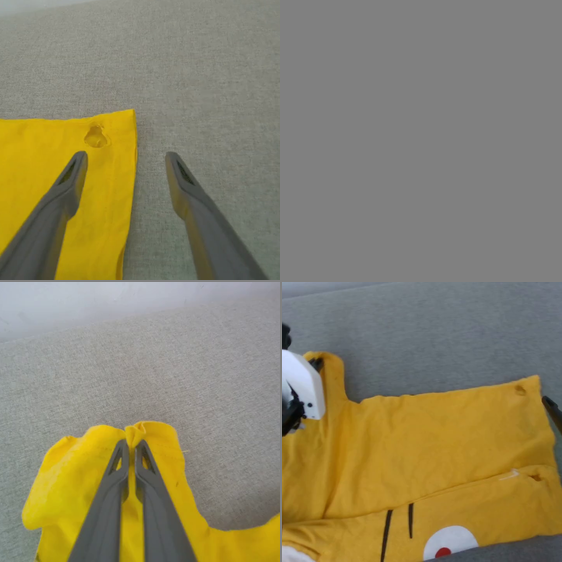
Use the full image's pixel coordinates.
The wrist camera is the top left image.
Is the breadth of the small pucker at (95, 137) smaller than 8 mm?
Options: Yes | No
No
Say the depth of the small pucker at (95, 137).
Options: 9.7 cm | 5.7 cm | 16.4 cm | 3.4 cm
16.4 cm
